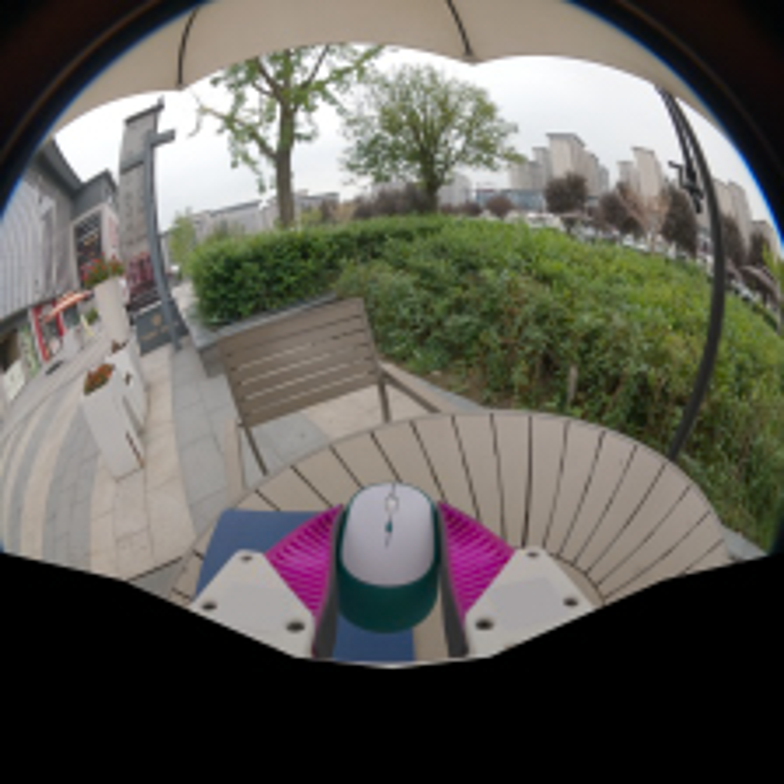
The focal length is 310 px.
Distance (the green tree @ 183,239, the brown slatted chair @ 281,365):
481.0 centimeters
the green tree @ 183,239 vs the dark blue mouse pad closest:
The dark blue mouse pad
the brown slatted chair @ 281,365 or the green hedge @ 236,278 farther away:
The green hedge
